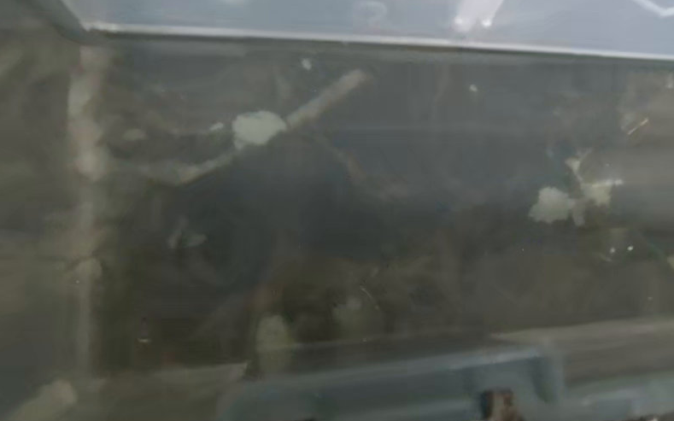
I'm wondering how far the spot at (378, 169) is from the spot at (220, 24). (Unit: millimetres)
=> 38 millimetres
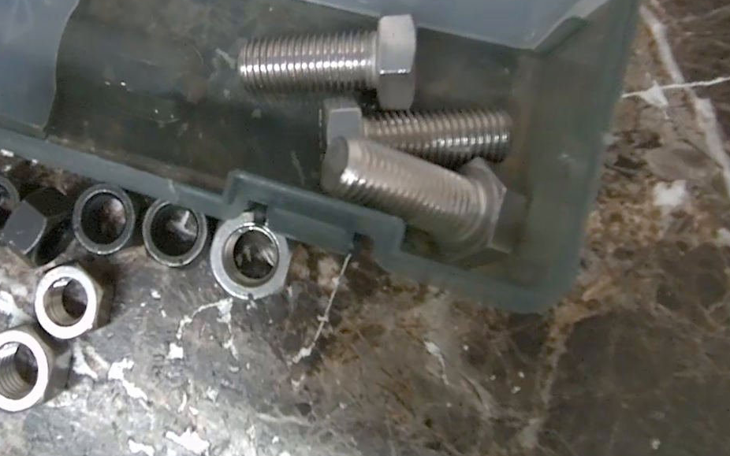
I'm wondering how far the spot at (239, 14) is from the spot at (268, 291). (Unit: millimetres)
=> 82 millimetres
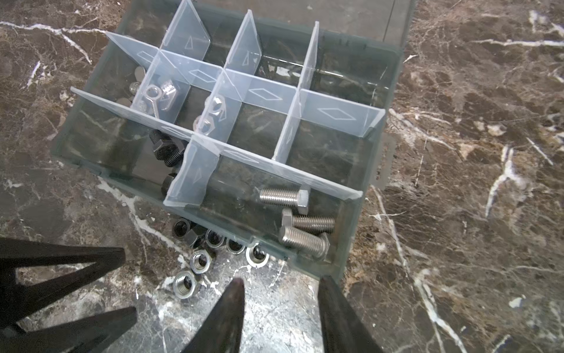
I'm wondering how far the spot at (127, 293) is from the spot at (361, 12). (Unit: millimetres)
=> 401 millimetres
